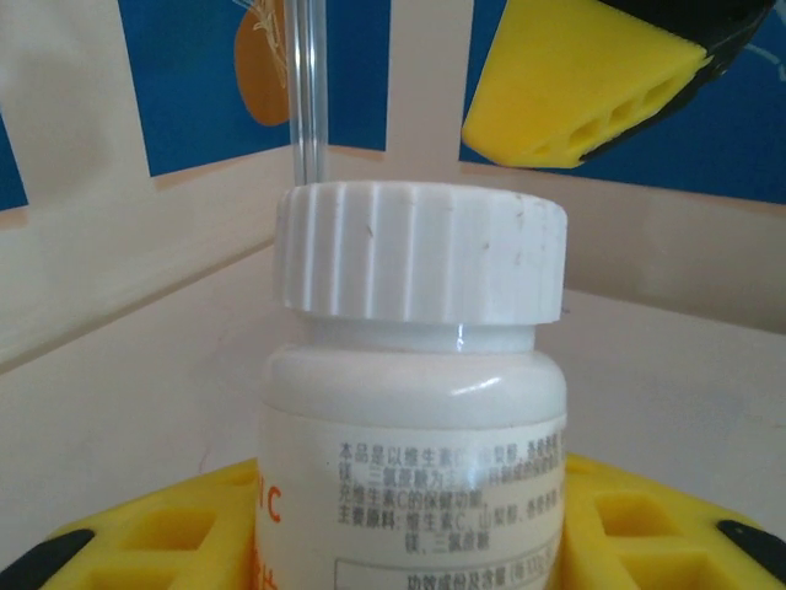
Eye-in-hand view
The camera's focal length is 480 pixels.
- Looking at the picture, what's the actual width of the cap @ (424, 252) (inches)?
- 0.6 inches.
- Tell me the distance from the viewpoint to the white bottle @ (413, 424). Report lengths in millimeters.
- 51 millimeters.
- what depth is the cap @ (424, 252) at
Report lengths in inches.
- 2.1 inches.
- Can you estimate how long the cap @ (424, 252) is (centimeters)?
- 3.8 centimeters.
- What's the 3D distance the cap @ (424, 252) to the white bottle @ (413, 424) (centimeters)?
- 1.8 centimeters.
